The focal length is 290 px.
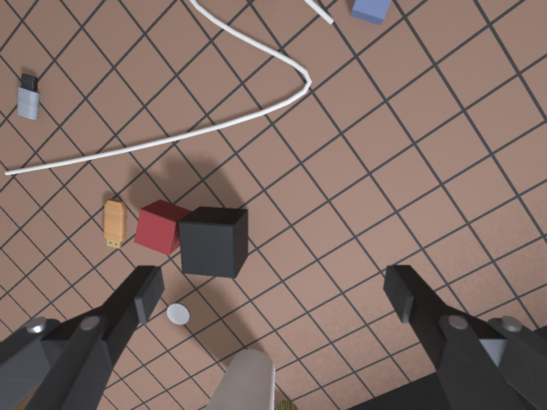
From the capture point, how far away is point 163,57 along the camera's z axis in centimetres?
24.2

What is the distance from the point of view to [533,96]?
8.23 inches

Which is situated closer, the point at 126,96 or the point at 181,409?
the point at 126,96

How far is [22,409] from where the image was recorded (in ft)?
5.442

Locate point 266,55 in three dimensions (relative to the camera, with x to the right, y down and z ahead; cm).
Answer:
(-0.6, -11.7, 22.9)

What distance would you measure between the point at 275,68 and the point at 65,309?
1.125 ft

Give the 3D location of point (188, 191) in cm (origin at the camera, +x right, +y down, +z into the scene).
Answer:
(-7.8, -1.2, 27.0)

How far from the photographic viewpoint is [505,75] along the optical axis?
0.208 metres

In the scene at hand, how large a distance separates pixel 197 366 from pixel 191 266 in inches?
6.14

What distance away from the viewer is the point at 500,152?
22.2cm

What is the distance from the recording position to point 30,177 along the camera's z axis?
0.293 meters

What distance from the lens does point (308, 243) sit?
0.265 meters

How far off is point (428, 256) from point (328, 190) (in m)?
0.103

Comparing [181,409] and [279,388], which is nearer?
[279,388]

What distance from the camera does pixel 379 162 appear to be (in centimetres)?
23.7

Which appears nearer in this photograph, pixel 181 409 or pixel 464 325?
pixel 464 325

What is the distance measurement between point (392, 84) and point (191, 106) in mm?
162

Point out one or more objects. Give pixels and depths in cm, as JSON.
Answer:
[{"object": "coin", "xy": [178, 313], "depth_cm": 30.6}, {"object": "block", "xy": [160, 226], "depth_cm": 24.7}, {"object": "cup", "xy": [246, 383], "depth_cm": 25.9}, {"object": "plug", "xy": [114, 222], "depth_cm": 28.1}, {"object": "cube", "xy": [214, 241], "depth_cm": 22.8}]
